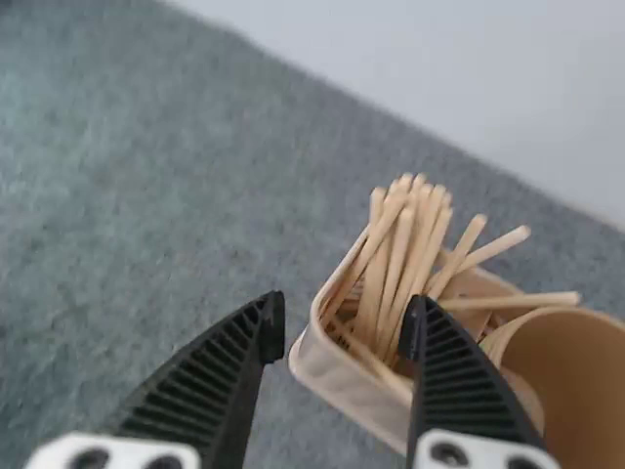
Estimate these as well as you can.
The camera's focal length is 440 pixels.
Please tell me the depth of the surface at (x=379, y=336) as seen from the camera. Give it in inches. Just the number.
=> 9
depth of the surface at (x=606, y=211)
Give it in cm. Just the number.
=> 44
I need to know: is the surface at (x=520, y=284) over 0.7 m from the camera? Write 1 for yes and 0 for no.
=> 0
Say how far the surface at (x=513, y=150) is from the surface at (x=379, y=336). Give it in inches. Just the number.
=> 11
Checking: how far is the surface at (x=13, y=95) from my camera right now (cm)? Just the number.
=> 44
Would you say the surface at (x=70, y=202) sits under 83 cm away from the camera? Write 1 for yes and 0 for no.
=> 1
